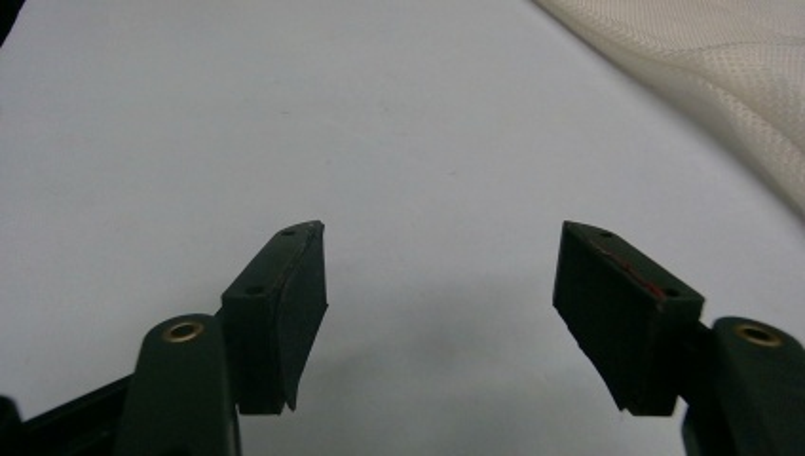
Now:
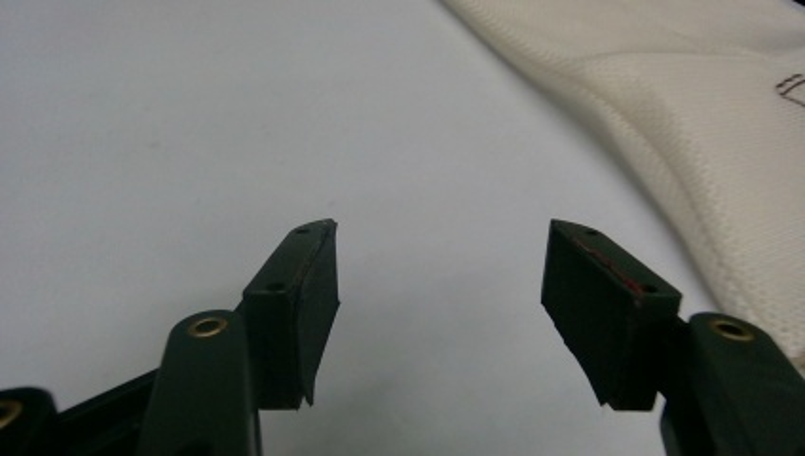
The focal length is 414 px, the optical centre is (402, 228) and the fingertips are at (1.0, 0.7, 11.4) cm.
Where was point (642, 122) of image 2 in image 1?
[772, 110]
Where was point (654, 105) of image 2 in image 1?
[786, 93]
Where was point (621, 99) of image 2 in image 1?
[746, 88]
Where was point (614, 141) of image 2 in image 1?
[735, 132]
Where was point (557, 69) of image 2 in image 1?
[667, 60]
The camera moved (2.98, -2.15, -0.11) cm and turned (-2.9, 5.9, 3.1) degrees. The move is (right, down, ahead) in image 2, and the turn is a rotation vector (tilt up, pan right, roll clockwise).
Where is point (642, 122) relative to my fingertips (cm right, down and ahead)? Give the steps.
Same point in image 1: (772, 110)
Lens distortion: small
Without the rotation = (772, 110) rotated by (2.9, -5.9, -3.1) degrees = (700, 80)
Disparity in x = 700 - 642 = 58 px
Pixels from centre = 700 - 402 = 298 px
Depth = (focal length * move right - pixels from centre * move ahead) / disparity = (414 * 2.98 - 298 * (-0.11)) / 58 = (1233.72 - (-32.78)) / 58 = 1266.5 / 58 = 21.8 cm
Right of the camera = (x - centre x) * depth / focal length = (642 - 402) * 21.8 / 414 = 12.6 cm
Down from the camera = (y - centre y) * depth / focal length = (122 - 228) * 21.8 / 414 = -5.6 cm
Offset = (right, down, depth) - fingertips = (12.6, -5.6, 21.8) - (1.0, 0.7, 11.4) = (11.6, -6.3, 10.4) cm
Would the fingertips close on that exact spot? no
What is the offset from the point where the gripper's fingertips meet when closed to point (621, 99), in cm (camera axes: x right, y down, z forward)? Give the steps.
Same point in image 1: (746, 88)
Lens distortion: small
Without the rotation = (746, 88) rotated by (2.9, -5.9, -3.1) degrees = (677, 59)
Disparity in x = 677 - 621 = 56 px
Pixels from centre = 677 - 402 = 275 px
Depth = (focal length * move right - pixels from centre * move ahead) / disparity = (414 * 2.98 - 275 * (-0.11)) / 56 = (1233.72 - (-30.25)) / 56 = 1263.97 / 56 = 22.6 cm
Right of the camera = (x - centre x) * depth / focal length = (621 - 402) * 22.6 / 414 = 12.0 cm
Down from the camera = (y - centre y) * depth / focal length = (99 - 228) * 22.6 / 414 = -7.0 cm
Offset = (right, down, depth) - fingertips = (12.0, -7.0, 22.6) - (1.0, 0.7, 11.4) = (11.0, -7.7, 11.2) cm
Would the fingertips close on that exact spot? no
